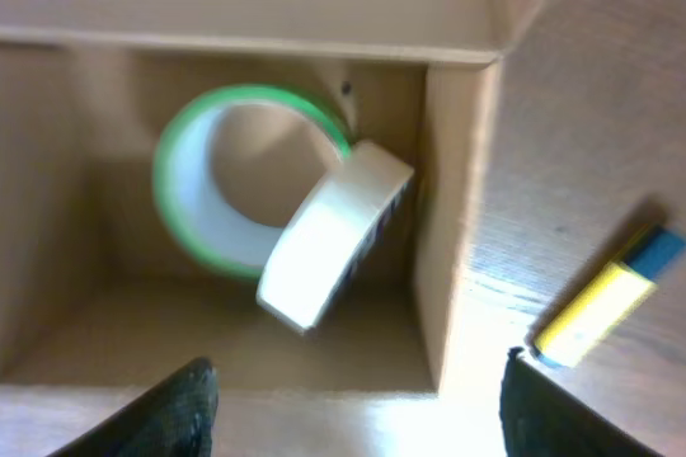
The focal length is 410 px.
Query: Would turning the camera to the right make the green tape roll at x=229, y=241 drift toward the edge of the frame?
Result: Yes.
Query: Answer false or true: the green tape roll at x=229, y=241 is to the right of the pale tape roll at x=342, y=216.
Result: False.
